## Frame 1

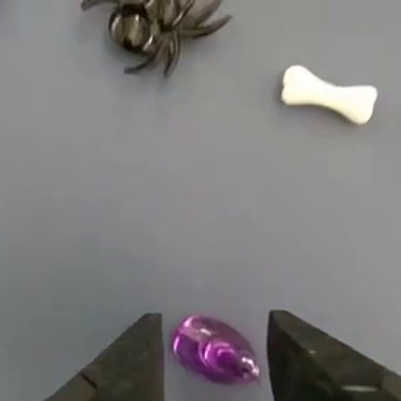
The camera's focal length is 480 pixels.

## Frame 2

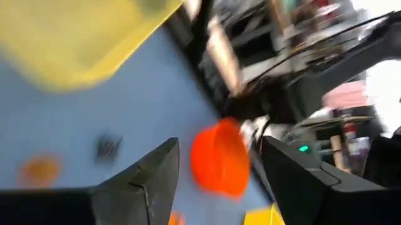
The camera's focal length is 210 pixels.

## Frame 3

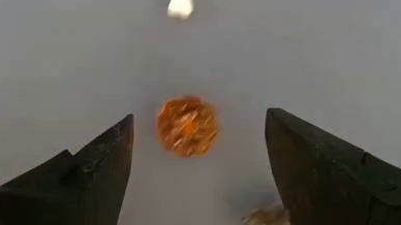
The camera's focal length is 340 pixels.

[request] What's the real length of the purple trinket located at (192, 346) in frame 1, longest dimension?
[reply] 2.4 cm
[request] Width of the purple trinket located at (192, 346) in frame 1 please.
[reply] 1.4 cm
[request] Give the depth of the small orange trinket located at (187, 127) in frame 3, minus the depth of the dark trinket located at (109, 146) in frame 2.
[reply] -7.6 cm
